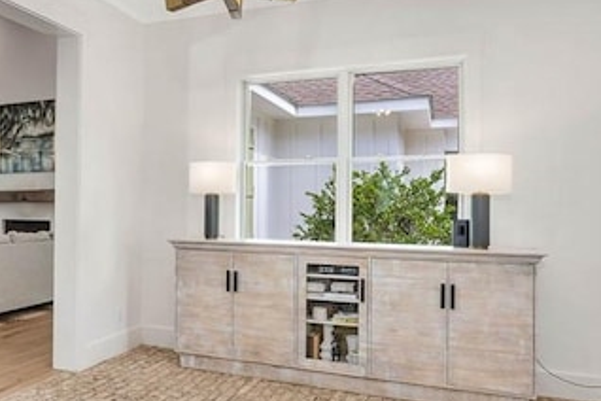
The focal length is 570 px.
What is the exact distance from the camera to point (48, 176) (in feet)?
26.9

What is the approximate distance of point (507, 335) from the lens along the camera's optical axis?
3.47 m

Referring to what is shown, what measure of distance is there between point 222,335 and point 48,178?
18.3 ft

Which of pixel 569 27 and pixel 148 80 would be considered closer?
pixel 569 27

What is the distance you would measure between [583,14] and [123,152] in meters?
3.21

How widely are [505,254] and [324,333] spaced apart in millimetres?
1181

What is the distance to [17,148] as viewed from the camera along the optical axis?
27.4 feet

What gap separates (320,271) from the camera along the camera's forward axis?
3772mm

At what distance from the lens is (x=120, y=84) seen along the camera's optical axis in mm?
4298

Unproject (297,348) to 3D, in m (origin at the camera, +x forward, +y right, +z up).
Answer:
(3.77, -0.04, -0.97)

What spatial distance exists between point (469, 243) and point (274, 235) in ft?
4.61

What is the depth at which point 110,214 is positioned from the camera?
4153mm

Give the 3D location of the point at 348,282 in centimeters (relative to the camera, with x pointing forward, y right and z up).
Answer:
(373, 28, -52)

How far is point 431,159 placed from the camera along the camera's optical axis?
4.16 metres

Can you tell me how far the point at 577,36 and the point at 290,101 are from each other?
188cm

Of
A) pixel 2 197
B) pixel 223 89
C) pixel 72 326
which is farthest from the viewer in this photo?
pixel 2 197

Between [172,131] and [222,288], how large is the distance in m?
1.43

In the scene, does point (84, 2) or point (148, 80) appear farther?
point (148, 80)

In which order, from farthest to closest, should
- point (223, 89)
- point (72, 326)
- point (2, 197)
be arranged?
point (2, 197)
point (223, 89)
point (72, 326)

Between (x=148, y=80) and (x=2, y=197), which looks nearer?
(x=148, y=80)

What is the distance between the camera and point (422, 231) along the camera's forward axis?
412 cm

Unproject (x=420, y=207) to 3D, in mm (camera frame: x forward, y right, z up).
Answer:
(4150, 789, -49)

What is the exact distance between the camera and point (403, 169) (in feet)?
13.8
